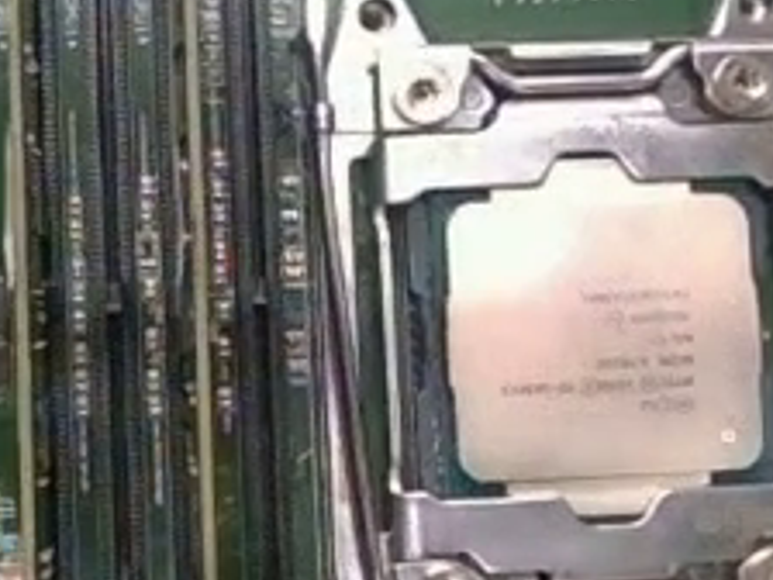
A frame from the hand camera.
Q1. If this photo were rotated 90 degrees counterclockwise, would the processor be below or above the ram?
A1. above

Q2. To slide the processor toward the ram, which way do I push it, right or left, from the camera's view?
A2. left

